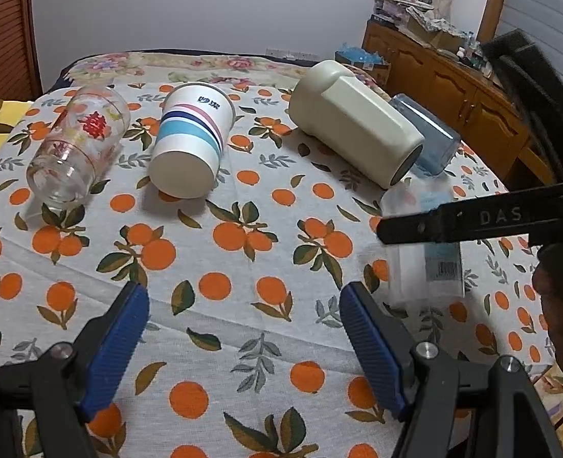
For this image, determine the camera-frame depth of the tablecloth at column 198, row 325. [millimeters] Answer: 175 millimeters, roughly.
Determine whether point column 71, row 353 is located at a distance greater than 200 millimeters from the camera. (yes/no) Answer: no
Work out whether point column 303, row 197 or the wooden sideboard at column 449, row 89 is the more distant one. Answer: I'd go with the wooden sideboard at column 449, row 89.
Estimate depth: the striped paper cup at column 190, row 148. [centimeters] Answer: The depth is 20.8 centimeters.
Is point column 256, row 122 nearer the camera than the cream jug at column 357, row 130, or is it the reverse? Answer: The cream jug at column 357, row 130, I think.
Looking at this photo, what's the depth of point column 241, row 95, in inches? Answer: I'd say 15.6 inches.
